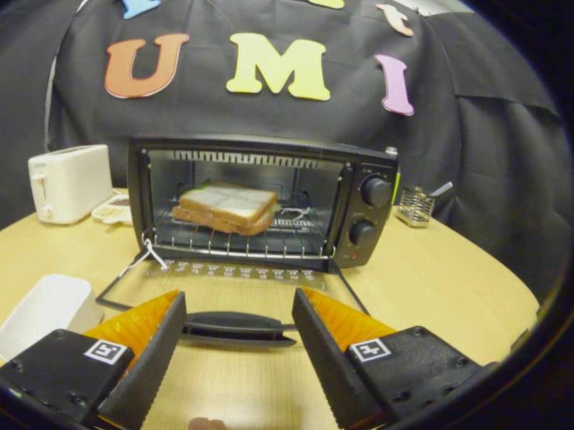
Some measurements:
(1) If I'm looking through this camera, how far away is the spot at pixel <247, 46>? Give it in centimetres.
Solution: Approximately 57.1 cm
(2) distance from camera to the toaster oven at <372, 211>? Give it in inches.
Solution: Approximately 10.8 in
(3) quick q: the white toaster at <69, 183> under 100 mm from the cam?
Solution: No
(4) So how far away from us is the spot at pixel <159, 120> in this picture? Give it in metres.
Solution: Approximately 0.569 m
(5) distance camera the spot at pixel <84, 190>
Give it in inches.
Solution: Approximately 13.3 in
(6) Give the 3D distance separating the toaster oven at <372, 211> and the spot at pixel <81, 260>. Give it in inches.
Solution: Approximately 16.0 in
